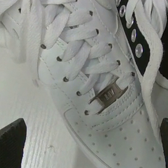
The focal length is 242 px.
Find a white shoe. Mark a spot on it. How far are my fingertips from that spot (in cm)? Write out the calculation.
Where the fingertips would meet: pixel (91, 125), depth ≈ 14.9 cm
White shoe: pixel (96, 97), depth ≈ 16.0 cm
Forward = object depth - fingertip depth = 16.0 - 14.9 = 1.1 cm
Right of the fingertips ≈ 0.3 cm
Down from the fingertips ≈ -1.7 cm
Total distance = √(forward² + right² + down²) = √(1.1² + 0.3² + (-1.7)²) = 2.0 cm
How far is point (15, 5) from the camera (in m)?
0.146
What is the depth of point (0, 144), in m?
0.109
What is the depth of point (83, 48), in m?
0.158
